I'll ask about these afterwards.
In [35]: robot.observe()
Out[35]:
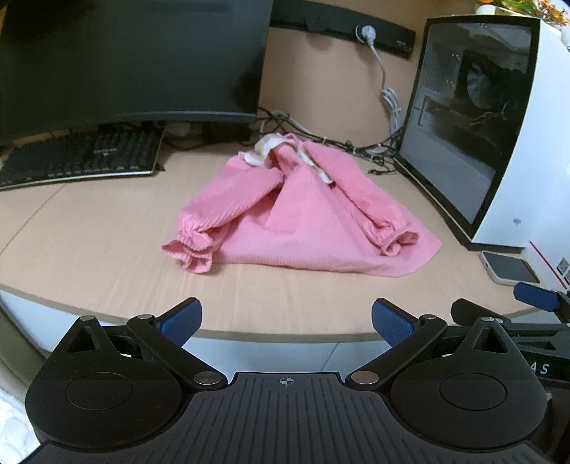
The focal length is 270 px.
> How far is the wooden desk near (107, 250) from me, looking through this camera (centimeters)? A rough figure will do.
27
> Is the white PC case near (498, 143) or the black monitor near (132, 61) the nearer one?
white PC case
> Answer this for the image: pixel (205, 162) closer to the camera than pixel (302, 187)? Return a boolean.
False
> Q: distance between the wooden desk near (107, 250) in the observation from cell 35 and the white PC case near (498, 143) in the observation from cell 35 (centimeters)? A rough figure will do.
57
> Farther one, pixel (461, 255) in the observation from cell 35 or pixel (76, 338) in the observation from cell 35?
pixel (461, 255) in the observation from cell 35
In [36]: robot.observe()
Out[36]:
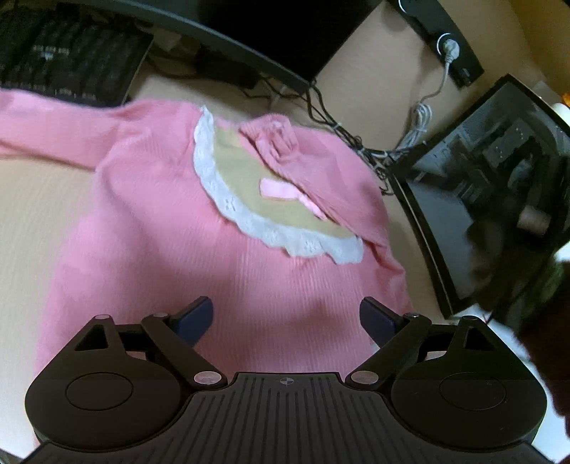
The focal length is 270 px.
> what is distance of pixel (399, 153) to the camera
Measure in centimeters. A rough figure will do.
60
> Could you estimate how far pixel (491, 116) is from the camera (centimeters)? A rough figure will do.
39
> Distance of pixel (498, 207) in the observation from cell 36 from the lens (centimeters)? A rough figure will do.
37
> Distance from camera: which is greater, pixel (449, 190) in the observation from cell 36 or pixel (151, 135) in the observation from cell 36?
pixel (449, 190) in the observation from cell 36
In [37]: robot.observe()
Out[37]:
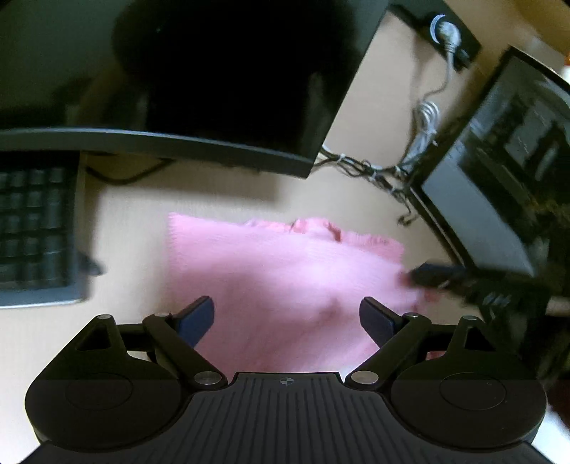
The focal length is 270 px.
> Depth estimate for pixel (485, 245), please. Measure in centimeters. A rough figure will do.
38
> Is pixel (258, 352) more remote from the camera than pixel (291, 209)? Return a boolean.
False
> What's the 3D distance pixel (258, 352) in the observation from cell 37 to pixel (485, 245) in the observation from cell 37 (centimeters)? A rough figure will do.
43
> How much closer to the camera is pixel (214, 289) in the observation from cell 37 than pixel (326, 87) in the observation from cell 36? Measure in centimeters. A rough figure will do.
26
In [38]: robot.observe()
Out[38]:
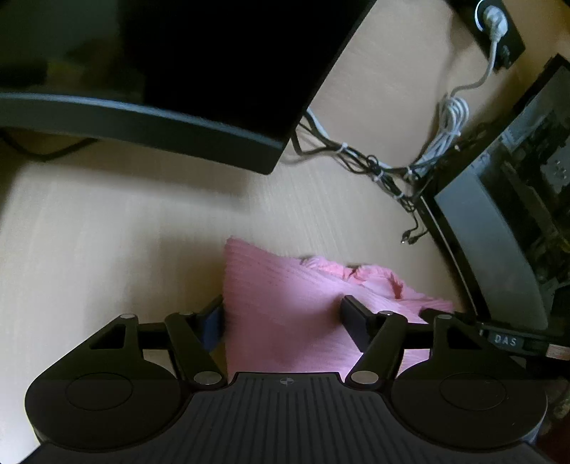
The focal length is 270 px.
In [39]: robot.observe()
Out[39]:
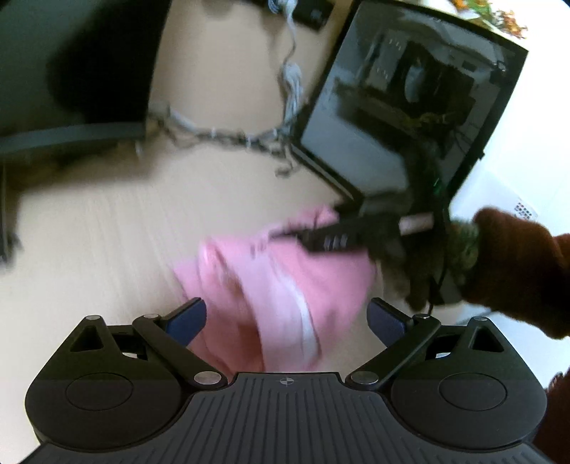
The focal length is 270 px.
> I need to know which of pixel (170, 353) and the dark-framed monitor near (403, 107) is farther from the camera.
dark-framed monitor near (403, 107)
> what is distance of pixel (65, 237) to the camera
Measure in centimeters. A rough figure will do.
21
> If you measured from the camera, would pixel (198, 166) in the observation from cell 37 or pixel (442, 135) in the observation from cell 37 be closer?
pixel (198, 166) in the observation from cell 37
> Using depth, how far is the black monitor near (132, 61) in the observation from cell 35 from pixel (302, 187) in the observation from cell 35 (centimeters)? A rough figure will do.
40
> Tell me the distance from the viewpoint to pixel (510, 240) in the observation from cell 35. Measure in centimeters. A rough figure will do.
38
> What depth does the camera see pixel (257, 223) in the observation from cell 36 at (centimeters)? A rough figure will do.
23
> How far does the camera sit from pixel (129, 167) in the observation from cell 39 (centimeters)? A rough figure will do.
35
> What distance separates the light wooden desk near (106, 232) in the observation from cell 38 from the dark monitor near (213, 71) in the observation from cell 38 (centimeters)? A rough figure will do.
13
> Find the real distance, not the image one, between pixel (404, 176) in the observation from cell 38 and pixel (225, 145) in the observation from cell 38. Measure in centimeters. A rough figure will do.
40
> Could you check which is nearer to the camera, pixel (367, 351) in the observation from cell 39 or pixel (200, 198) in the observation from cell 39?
pixel (367, 351) in the observation from cell 39
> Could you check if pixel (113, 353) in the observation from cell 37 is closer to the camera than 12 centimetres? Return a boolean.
True
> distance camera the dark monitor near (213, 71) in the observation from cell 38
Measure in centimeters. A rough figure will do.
8
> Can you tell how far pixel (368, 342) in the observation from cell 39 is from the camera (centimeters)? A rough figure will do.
26
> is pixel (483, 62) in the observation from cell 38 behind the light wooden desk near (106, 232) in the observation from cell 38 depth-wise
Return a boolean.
True
